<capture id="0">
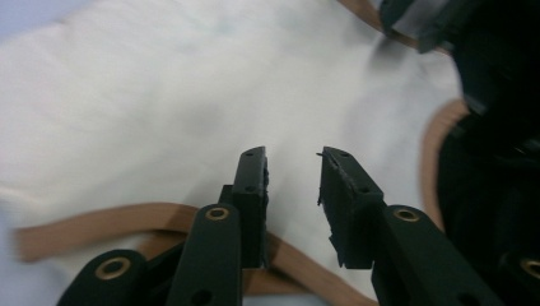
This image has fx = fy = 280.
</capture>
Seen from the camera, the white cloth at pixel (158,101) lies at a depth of 153 mm.
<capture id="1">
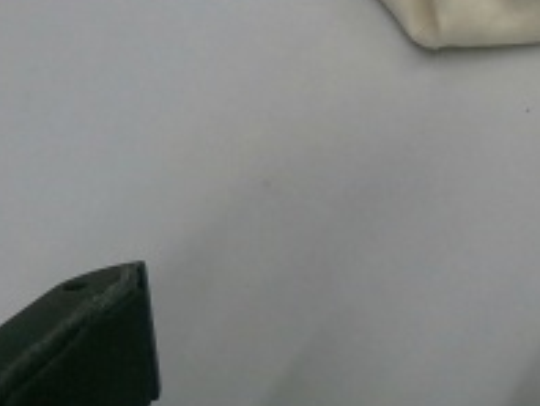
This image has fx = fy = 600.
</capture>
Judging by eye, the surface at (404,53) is 171 mm from the camera.
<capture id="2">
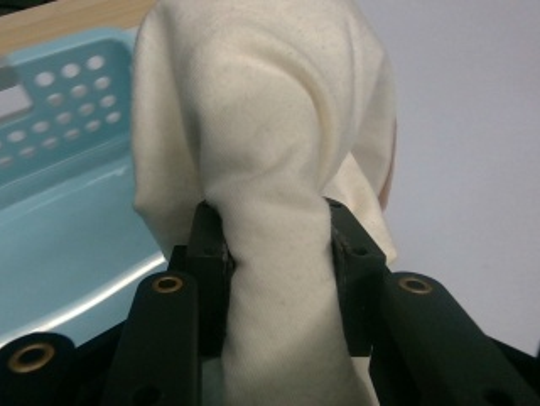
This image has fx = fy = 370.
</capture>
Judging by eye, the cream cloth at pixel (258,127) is 72 mm from the camera.
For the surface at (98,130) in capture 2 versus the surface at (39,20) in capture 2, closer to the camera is the surface at (98,130) in capture 2.
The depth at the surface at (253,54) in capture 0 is 186 mm.
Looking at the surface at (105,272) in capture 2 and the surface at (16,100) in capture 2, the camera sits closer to the surface at (105,272) in capture 2.
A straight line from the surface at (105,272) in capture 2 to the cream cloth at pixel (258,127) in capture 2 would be 199 mm long.
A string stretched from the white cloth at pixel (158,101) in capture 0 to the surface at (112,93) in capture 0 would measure 24 mm.
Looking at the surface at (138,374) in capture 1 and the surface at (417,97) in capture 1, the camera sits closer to the surface at (138,374) in capture 1.
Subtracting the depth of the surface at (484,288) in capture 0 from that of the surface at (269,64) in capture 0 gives 139 mm.
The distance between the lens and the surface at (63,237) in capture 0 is 95 mm.
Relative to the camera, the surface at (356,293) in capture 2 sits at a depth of 75 mm.
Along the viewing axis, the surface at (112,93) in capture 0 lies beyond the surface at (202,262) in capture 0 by 95 mm.
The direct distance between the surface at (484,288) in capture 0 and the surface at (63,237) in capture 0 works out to 119 mm.
